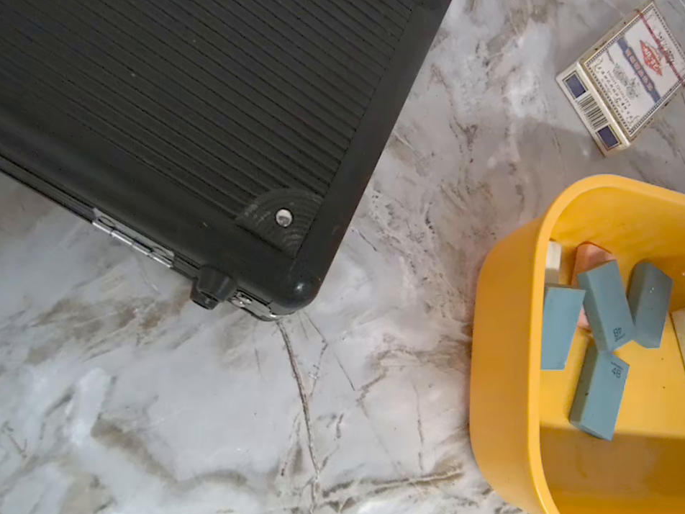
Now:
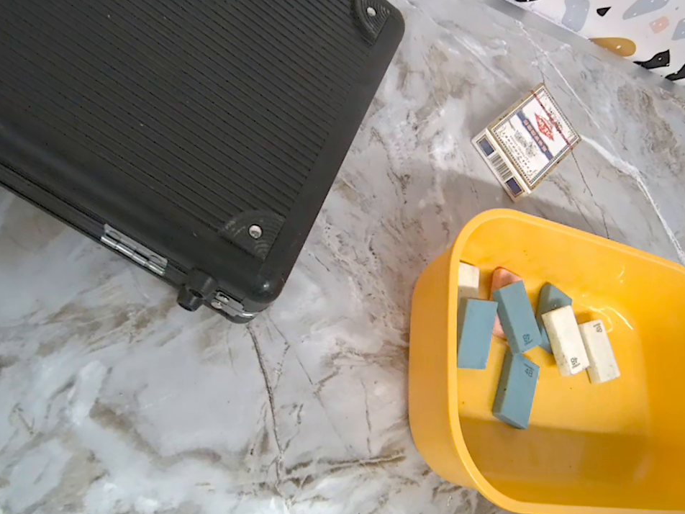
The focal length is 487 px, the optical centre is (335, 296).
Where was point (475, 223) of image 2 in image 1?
[570, 196]
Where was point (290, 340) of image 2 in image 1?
[328, 338]
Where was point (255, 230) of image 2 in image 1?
[284, 216]
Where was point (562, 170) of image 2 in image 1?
[668, 113]
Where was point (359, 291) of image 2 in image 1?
[412, 274]
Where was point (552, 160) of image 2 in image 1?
[660, 102]
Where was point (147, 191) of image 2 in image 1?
[142, 167]
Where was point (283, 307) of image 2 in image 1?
[320, 299]
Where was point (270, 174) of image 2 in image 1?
[303, 138]
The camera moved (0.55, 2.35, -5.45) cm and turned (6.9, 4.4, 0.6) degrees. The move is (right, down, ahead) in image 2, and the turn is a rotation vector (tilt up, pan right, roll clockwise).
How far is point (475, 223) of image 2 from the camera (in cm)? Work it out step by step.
Same point in image 1: (570, 196)
Lens distortion: small
Corrected for the turn = (570, 196) rotated by (-6.9, -4.4, -0.6) degrees = (521, 256)
Shift in x = 521 - 475 = 46 px
Pixels from centre = 521 - 335 = 186 px
Depth = (focal length * move right - pixels from centre * move ahead) / shift = (487 * 0.55 - 186 * (-5.45)) / 46 = (267.85 - (-1013.7)) / 46 = 1281.55 / 46 = 27.9 cm
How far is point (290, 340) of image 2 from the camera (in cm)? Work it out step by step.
Same point in image 1: (328, 338)
Lens distortion: small
Corrected for the turn = (328, 338) rotated by (-6.9, -4.4, -0.6) degrees = (291, 399)
Shift in y = 399 - 340 = 59 px
Pixels from centre = 399 - 296 = 103 px
Depth = (focal length * move down - pixels from centre * move ahead) / shift = (487 * 2.35 - 103 * (-5.45)) / 59 = (1144.45 - (-561.35)) / 59 = 1705.8 / 59 = 28.9 cm
